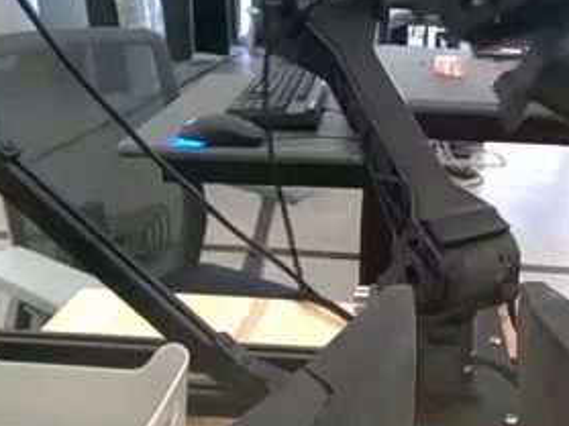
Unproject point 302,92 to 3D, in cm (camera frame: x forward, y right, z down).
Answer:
(115.4, 3.6, -20.9)

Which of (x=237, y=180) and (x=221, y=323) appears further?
(x=237, y=180)

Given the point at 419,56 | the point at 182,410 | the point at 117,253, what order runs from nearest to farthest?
the point at 182,410 < the point at 117,253 < the point at 419,56

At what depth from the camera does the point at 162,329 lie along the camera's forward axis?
19.66 inches

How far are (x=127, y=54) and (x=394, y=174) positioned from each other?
116.0cm

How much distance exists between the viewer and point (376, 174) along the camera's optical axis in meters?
0.497

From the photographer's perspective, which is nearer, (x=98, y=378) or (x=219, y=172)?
(x=98, y=378)

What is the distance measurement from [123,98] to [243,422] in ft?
4.824

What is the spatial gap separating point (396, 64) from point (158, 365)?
2.791ft

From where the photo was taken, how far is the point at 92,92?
1.738ft

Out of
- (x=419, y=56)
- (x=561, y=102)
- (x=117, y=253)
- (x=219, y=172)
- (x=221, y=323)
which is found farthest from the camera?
(x=419, y=56)

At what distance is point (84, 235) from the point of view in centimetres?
48.5

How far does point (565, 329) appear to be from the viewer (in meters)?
0.081

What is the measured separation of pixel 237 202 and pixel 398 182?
1.411m

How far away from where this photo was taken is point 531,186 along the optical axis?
3.318m

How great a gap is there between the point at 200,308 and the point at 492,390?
29.9 cm

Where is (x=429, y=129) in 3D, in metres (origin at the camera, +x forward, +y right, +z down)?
(0.917, 0.207, -0.119)

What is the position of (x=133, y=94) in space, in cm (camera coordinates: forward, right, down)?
(149.2, -31.4, -25.5)

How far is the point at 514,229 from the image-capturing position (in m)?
2.841

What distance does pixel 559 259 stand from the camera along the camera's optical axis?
2.557m

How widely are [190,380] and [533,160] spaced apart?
354.5 cm

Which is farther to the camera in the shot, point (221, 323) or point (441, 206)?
point (221, 323)

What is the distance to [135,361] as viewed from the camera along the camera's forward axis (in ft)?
1.880
